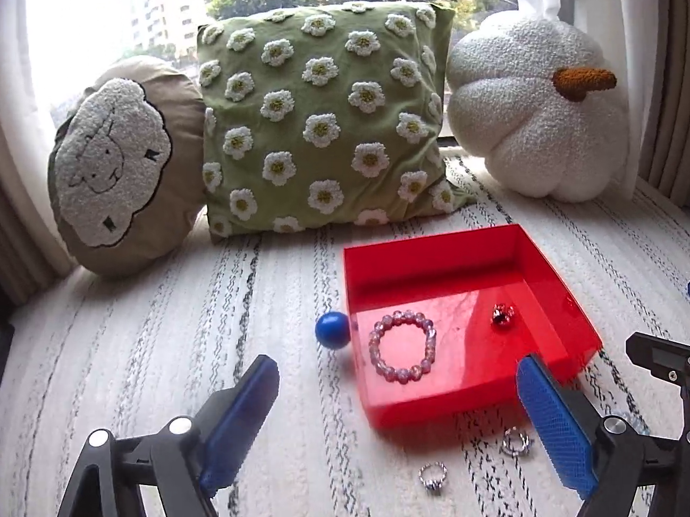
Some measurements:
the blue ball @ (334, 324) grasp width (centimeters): 3.0
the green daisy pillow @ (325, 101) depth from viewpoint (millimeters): 376
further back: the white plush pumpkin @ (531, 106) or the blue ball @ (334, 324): white plush pumpkin
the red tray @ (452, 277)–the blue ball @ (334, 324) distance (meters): 0.158
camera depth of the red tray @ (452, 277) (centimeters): 37.2
